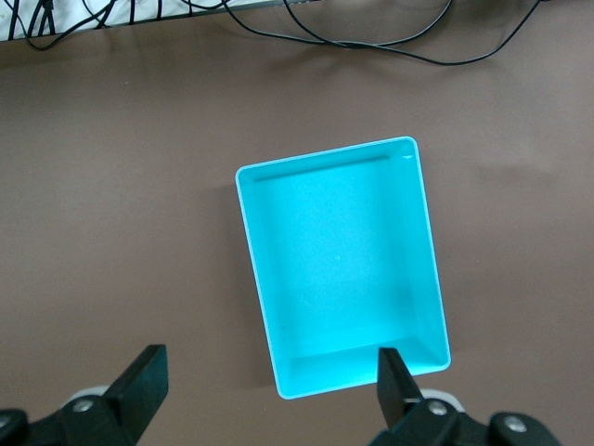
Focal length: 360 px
need distance the bin at pixel x=325, y=157 to the surface at x=408, y=23 approximately 0.271m
which of the surface at x=152, y=363 and the surface at x=487, y=353 does the camera see from farther away the surface at x=487, y=353
What distance is the bin at pixel x=325, y=157 from the camera at? approximately 0.491m
What's the spatial distance between the surface at x=142, y=175 and the surface at x=152, y=363? approximately 0.491m
